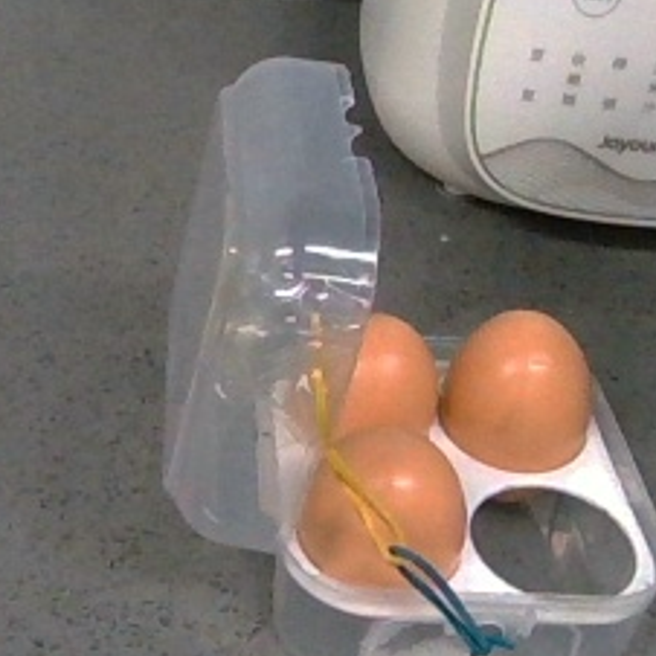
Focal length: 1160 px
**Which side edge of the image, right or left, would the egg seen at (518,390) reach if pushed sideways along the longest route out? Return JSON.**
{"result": "left"}

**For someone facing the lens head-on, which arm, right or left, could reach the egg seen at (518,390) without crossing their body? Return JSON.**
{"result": "left"}

